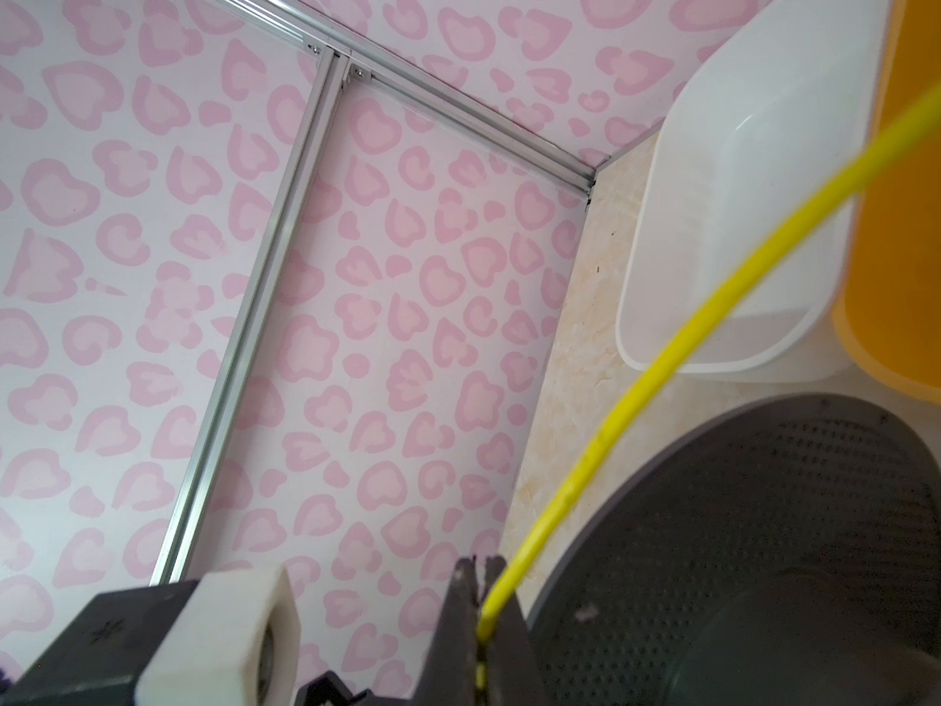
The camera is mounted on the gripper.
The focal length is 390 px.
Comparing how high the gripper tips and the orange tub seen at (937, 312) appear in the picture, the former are lower.
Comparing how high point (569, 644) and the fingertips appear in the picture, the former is lower.
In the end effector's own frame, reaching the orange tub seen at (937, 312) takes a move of 22.3 cm right, 2.0 cm up and 11.4 cm forward.
